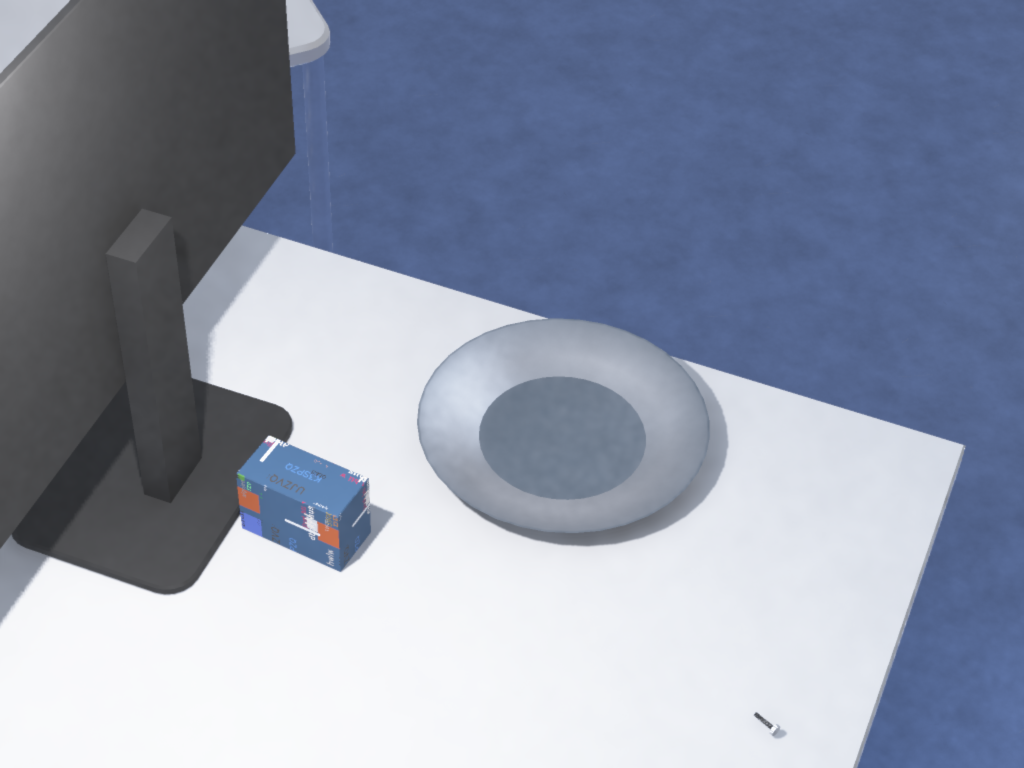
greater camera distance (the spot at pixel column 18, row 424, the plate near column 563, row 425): plate near column 563, row 425
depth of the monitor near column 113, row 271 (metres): 1.5
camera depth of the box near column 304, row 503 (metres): 1.6
